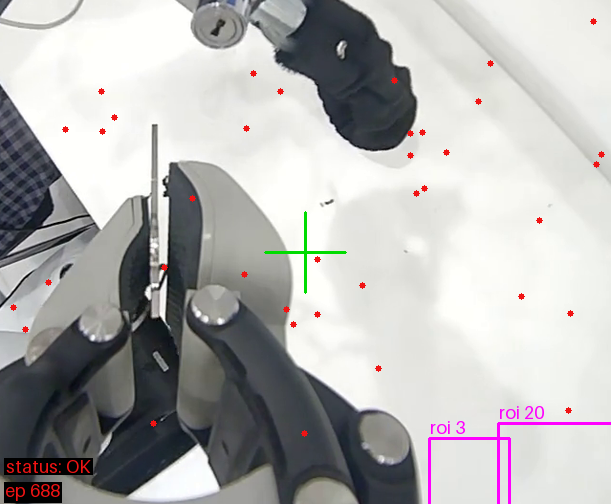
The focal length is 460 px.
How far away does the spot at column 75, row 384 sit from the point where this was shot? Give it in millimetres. 71 millimetres
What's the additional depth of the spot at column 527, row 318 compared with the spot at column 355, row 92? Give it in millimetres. 212 millimetres
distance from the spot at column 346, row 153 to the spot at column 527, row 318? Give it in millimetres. 199 millimetres
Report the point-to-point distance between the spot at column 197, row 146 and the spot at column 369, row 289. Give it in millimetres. 220 millimetres
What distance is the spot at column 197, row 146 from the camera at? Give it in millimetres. 469 millimetres
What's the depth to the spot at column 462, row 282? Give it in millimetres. 436 millimetres
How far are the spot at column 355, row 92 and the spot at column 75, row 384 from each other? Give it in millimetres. 185 millimetres
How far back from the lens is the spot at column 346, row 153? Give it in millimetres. 445 millimetres
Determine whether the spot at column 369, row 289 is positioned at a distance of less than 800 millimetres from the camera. yep
